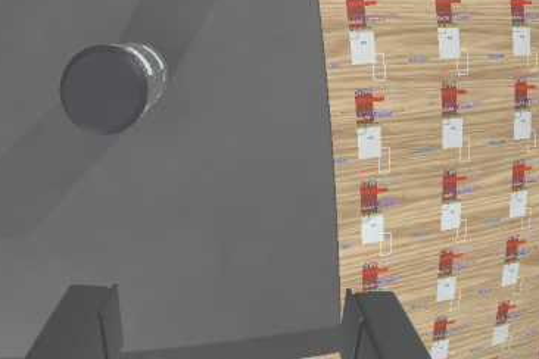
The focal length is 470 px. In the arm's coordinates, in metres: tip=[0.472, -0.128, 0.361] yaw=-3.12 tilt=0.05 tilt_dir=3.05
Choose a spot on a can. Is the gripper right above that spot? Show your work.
Can: at (112, 86)
Going straight down, the gripper lands at: (217, 120)
Gap right in the image ≈ -0.061 m
Gap up in the image ≈ 0.042 m
Image right, in the arm's axes = (cos(yaw), sin(yaw)) = (cos(-3.12), sin(-3.12)) = (-1.000, -0.022)
Image up, in the arm's axes = (-sin(yaw), cos(yaw)) = (0.022, -1.000)
Move = gap right * image right + gap up * image up = -0.061 * (-1.000, -0.022) + 0.042 * (0.022, -1.000) = (0.062, -0.041) m
Target = tip + move = (0.472, -0.128) + (0.062, -0.041) = (0.534, -0.169) m
Length of the move = sqrt(0.062^2 + (-0.041)^2) = 0.074 m
Lined up (within 0.02 m)? 0.074 >= 0.02, so no
